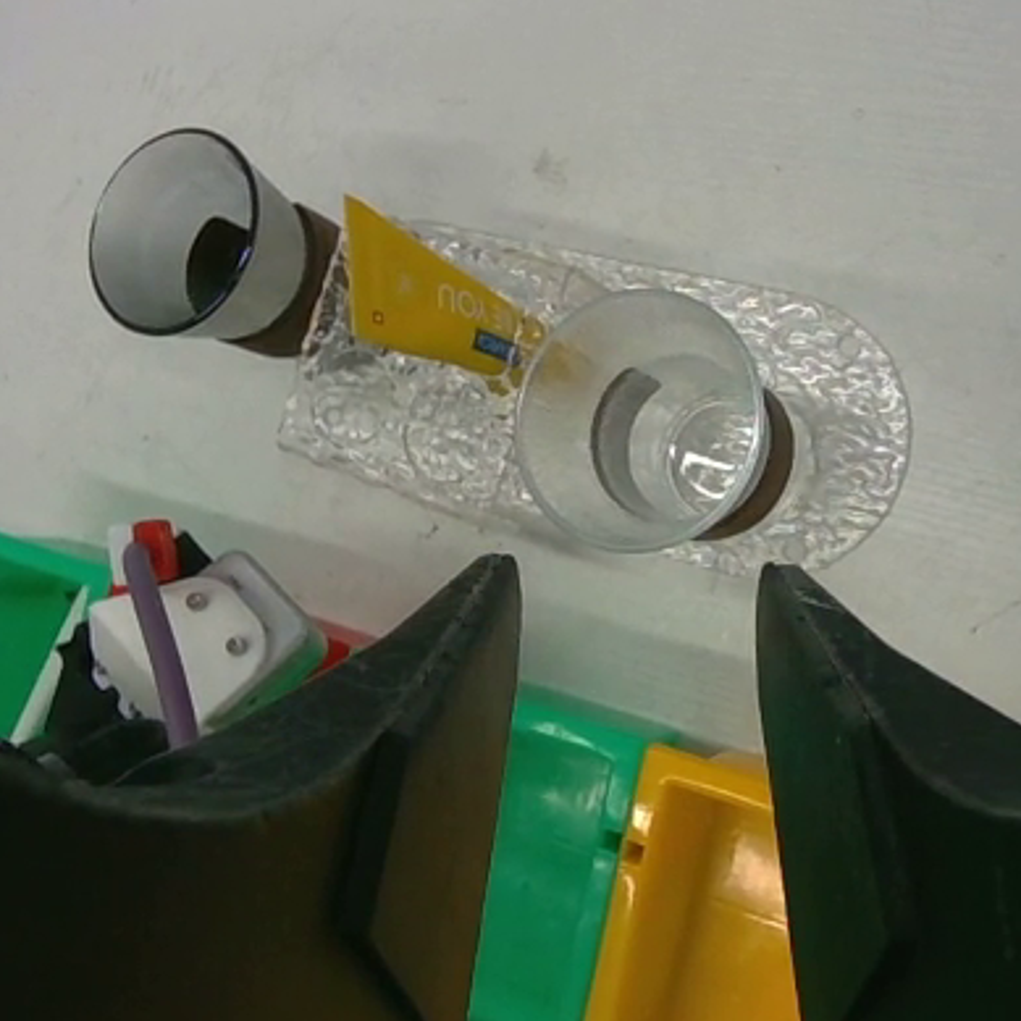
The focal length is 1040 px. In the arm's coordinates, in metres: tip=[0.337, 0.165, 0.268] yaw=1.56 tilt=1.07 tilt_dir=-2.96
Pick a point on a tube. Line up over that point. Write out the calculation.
Tube: pixel (416, 303)
Where the gripper would land: (877, 614)
Offset right in the image ≈ -0.126 m
Offset up in the image ≈ 0.097 m
Image right, in the arm's axes = (cos(yaw), sin(yaw)) = (cos(1.56), sin(1.56)) = (0.011, 1.000)
Image up, in the arm's axes = (-sin(yaw), cos(yaw)) = (-1.000, 0.011)
Move = offset right * image right + offset up * image up = -0.126 * (0.011, 1.000) + 0.097 * (-1.000, 0.011) = (-0.098, -0.125) m
New position = tip + move = (0.337, 0.165) + (-0.098, -0.125) = (0.239, 0.040) m
Length of the move = sqrt((-0.098)^2 + (-0.125)^2) = 0.159 m
Lined up before moving (within 0.02 m)? 0.159 >= 0.02, so no
